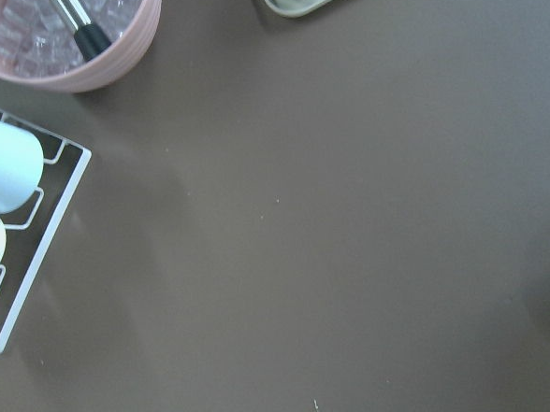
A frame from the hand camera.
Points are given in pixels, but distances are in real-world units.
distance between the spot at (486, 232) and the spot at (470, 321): 3 inches
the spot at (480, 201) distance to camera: 16 inches
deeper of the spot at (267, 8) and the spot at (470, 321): the spot at (267, 8)
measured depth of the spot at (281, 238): 17 inches
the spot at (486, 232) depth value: 16 inches
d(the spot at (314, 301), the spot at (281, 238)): 3 inches
